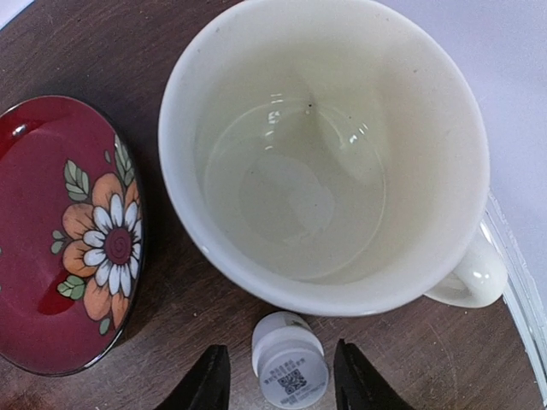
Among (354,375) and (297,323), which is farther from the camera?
(297,323)

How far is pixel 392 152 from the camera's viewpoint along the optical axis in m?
0.120

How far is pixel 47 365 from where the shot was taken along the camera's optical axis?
0.343 ft

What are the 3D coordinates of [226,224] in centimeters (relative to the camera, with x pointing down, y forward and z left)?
(1.0, 13.7, 2.5)

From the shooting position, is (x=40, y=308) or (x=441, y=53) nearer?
(x=441, y=53)

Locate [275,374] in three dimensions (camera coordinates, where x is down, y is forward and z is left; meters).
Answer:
(0.059, 0.088, 0.001)

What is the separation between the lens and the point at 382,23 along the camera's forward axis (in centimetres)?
7.6

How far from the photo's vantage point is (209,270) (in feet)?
0.457

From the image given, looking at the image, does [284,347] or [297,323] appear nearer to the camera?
[284,347]

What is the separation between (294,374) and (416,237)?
2.42 inches

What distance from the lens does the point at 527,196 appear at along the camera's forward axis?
162 mm

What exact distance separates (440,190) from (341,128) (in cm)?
7.5

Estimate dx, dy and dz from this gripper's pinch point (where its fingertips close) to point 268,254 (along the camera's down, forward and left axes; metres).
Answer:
(-0.030, 0.046, 0.006)

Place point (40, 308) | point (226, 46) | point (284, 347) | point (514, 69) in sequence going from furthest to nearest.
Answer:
1. point (514, 69)
2. point (40, 308)
3. point (284, 347)
4. point (226, 46)

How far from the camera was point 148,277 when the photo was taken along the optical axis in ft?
0.445

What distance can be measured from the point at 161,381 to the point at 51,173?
13.1cm

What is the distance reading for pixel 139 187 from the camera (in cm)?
12.5

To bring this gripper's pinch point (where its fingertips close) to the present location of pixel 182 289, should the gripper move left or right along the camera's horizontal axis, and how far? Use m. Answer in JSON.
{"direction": "left", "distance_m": 0.050}

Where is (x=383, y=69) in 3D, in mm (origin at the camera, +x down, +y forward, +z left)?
(-47, 90, -37)

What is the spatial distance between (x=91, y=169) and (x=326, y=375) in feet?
0.479

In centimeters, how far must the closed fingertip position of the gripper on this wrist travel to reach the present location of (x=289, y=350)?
0.5

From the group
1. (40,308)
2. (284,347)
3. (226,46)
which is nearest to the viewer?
(226,46)

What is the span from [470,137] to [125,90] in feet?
0.572

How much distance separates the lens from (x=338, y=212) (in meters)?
0.143

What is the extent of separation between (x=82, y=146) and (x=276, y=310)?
13.6 cm

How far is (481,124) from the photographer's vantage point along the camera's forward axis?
0.069 m

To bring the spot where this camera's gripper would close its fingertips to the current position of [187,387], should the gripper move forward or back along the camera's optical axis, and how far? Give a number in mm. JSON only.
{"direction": "back", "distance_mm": 27}
